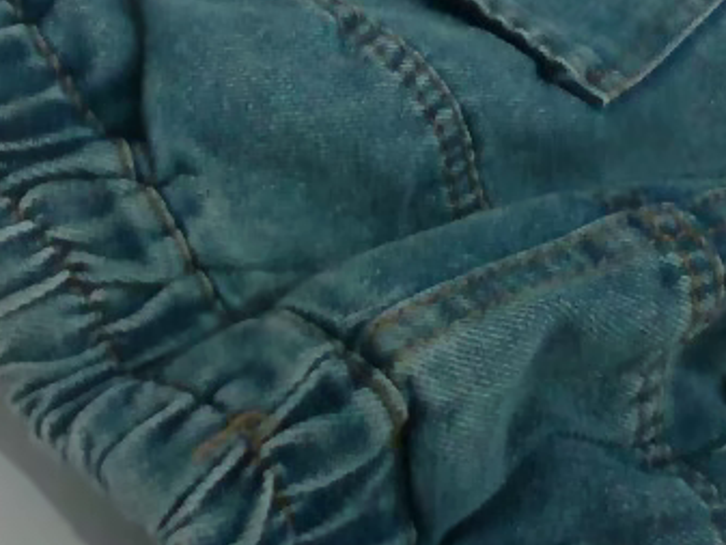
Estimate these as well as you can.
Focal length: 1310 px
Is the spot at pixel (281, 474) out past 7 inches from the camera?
Yep
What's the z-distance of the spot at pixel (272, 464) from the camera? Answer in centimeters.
24.3
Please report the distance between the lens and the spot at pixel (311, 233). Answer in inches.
11.4
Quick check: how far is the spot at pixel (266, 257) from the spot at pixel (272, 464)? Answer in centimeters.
5.8
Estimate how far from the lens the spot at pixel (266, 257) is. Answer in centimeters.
28.6
